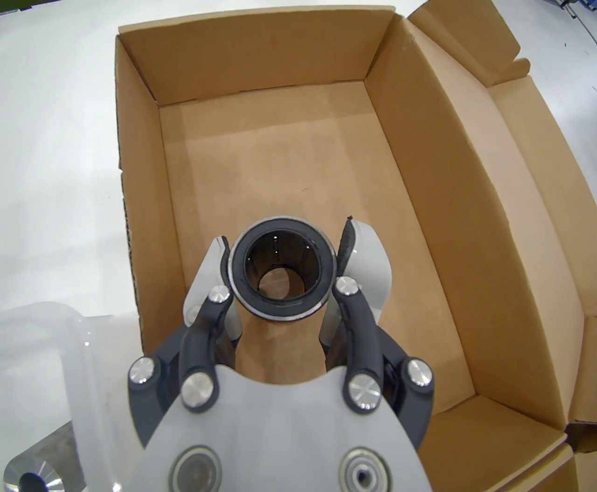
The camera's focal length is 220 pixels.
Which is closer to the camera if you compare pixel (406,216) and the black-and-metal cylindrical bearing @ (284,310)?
black-and-metal cylindrical bearing @ (284,310)
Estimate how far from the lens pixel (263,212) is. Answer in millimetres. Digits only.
180
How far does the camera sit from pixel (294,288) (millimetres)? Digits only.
169
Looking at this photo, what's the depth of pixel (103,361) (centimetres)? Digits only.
14.9
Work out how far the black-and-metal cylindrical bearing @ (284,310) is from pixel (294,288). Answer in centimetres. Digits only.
7.0
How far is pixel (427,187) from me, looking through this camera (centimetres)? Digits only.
17.5
